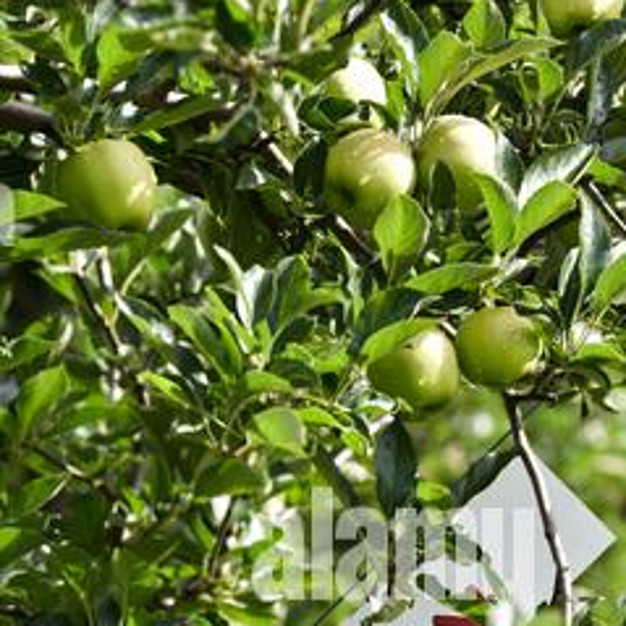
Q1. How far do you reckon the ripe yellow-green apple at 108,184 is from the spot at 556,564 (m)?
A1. 0.39 m

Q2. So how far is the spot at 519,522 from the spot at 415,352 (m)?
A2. 0.16 m

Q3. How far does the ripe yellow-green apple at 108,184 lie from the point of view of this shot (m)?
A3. 2.13 m

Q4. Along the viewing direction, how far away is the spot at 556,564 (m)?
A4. 2.18 m

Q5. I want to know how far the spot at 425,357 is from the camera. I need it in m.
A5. 2.15 m

